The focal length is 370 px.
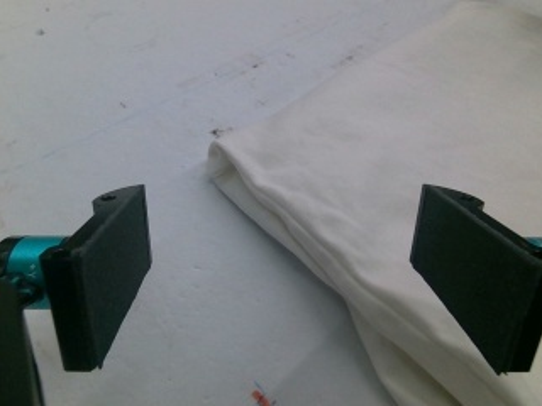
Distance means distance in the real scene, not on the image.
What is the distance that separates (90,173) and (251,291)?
9.8 cm

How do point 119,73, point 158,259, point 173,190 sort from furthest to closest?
point 119,73 > point 173,190 > point 158,259

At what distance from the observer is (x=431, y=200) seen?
0.316 feet

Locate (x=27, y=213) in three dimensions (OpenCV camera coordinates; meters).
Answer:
(-0.107, 0.005, 0.155)

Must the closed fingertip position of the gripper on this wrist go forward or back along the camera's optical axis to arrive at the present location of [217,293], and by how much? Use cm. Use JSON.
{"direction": "forward", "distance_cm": 3.3}

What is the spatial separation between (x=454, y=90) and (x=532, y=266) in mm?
231

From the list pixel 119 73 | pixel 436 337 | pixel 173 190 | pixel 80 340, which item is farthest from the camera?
pixel 119 73

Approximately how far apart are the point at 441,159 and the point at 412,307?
0.112m

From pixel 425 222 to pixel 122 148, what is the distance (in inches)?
6.00

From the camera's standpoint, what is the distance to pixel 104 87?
217 mm

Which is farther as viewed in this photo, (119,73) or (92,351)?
(119,73)

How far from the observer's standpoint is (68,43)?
241 millimetres

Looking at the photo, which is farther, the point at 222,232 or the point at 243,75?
the point at 243,75

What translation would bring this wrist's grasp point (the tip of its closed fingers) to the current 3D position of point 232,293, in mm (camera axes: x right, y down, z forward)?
(-18, 29, 34)

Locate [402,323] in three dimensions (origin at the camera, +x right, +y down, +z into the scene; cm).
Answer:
(4.8, 4.4, 13.7)

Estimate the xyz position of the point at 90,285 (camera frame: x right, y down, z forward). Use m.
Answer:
(-0.032, 0.015, 0.064)

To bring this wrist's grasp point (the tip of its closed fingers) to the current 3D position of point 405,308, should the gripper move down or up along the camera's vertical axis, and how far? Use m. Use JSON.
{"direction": "down", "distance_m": 0.031}

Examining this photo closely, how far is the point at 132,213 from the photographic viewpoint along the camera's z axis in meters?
0.084

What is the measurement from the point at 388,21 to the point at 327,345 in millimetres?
311

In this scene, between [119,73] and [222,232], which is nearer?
[222,232]

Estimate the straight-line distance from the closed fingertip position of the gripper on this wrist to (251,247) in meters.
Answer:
0.052

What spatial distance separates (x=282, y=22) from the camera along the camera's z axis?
0.304 meters

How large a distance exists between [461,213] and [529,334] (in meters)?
0.027

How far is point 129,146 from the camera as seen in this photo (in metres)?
0.190

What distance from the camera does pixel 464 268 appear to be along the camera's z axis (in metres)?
0.084

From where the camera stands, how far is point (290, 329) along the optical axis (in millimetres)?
143

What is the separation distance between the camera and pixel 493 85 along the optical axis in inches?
10.94
